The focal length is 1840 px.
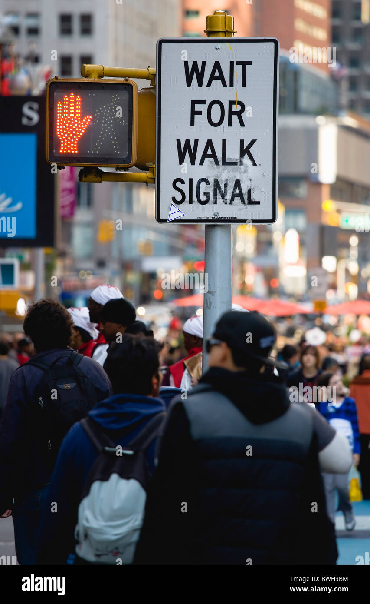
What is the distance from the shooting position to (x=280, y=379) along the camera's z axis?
597 cm

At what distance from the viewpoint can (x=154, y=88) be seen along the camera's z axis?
28.5ft

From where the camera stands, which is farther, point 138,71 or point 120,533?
point 138,71

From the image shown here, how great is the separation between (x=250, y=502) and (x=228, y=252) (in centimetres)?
281

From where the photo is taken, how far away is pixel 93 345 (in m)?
12.6

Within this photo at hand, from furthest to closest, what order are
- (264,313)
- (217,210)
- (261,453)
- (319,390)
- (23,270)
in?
1. (23,270)
2. (264,313)
3. (319,390)
4. (217,210)
5. (261,453)

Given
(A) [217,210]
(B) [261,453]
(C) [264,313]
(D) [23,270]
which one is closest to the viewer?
(B) [261,453]

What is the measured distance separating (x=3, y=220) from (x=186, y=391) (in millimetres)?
18724

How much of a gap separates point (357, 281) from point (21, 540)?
6543cm

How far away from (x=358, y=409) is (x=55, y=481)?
56.0 feet

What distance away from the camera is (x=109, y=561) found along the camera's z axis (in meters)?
6.08

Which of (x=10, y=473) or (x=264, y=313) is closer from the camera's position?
(x=10, y=473)

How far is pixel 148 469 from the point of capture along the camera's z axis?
6.19 meters

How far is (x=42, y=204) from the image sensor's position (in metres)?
29.6

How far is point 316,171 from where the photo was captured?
49.5 ft

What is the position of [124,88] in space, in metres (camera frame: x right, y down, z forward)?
(-0.27, -0.96, 8.27)

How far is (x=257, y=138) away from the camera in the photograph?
320 inches

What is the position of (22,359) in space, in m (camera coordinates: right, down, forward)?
(-2.70, 0.95, 30.64)

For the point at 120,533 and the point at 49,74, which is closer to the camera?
the point at 120,533

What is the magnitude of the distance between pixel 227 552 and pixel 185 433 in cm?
40

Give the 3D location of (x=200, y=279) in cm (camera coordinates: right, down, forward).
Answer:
(12, -17, 1414)

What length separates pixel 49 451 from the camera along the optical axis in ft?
28.4

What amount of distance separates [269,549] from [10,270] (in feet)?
110
